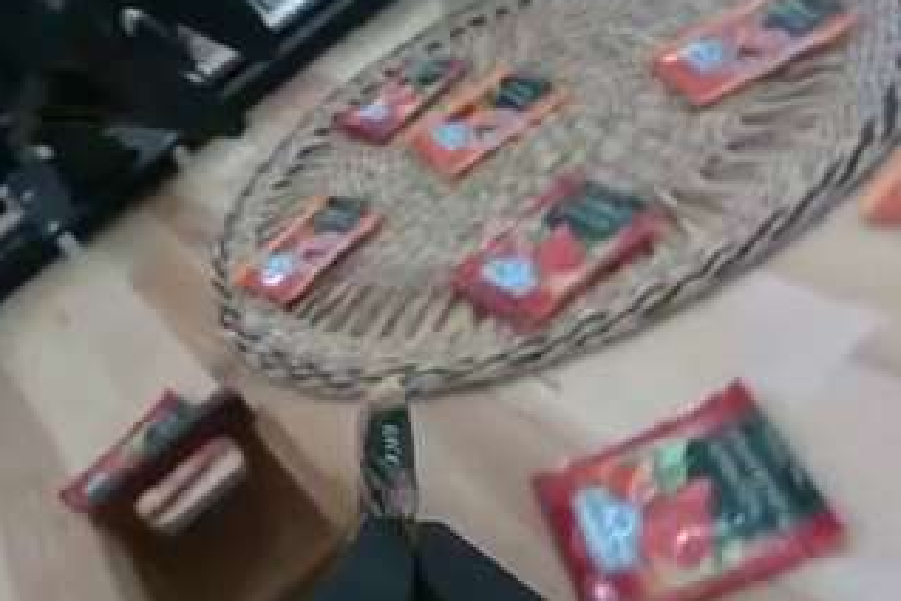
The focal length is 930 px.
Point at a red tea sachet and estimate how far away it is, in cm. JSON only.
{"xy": [689, 514], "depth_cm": 27.5}
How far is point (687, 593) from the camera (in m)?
0.26
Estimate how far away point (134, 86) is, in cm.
30.1
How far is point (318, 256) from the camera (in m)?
0.48
